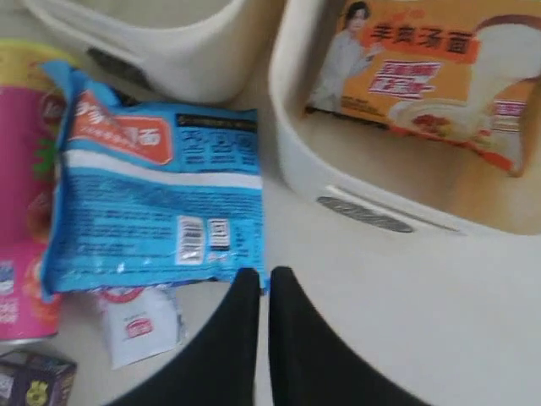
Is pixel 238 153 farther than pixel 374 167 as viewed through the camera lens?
No

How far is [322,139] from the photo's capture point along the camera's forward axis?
35.5cm

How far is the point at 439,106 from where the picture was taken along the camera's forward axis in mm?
295

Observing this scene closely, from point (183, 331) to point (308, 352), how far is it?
24.5 centimetres

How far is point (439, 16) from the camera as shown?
0.31 m

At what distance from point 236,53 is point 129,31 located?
0.257 ft

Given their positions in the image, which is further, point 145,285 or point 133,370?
point 133,370

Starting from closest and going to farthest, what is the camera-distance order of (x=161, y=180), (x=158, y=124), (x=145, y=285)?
(x=145, y=285) → (x=161, y=180) → (x=158, y=124)

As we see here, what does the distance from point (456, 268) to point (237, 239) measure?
181 mm

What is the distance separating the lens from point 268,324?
4.04 inches

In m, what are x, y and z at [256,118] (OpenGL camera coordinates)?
(-0.010, 0.053, -0.335)

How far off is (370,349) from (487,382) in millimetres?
89

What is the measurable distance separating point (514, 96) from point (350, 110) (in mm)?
108

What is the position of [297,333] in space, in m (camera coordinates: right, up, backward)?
(0.005, -0.029, -0.082)

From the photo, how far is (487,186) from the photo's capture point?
301mm

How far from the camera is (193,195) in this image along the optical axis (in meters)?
0.28

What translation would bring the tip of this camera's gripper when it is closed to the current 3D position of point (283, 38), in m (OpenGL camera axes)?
(0.008, 0.107, -0.094)

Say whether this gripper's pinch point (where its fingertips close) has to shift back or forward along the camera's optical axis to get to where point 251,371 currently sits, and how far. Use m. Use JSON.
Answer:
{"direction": "back", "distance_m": 0.048}

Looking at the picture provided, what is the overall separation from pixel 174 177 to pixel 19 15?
0.22m

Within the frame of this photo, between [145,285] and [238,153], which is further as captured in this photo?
[238,153]

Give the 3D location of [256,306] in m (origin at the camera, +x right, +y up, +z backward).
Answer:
(-0.003, -0.028, -0.096)

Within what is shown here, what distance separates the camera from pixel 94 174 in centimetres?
24.8

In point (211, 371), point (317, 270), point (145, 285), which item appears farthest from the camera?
point (317, 270)

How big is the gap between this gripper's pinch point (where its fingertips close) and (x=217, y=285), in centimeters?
21.6

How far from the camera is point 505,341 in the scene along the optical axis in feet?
1.05

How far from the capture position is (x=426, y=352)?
0.32 m

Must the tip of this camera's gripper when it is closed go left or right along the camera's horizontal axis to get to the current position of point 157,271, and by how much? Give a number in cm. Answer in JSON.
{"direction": "left", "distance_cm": 6.7}
